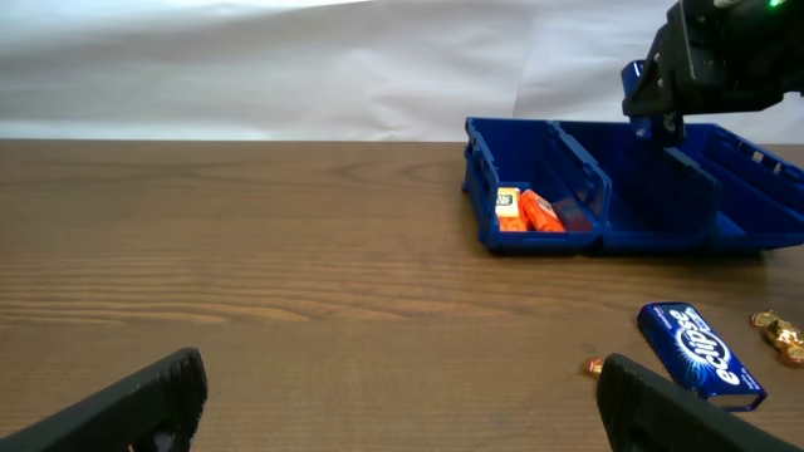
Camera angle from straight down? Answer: 56°
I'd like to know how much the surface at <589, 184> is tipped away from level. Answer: 90°
